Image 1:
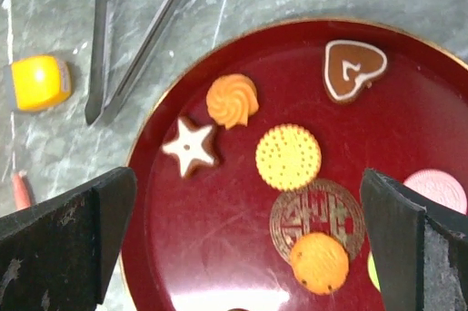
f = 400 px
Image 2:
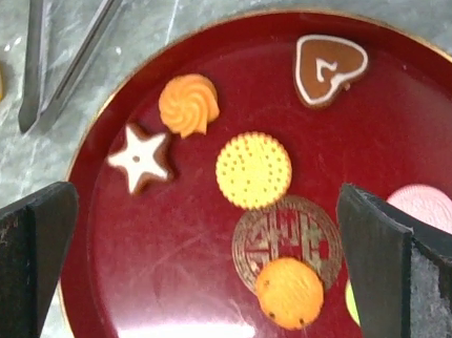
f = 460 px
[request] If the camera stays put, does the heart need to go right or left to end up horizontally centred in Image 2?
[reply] left
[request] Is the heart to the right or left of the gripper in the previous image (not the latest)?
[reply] right
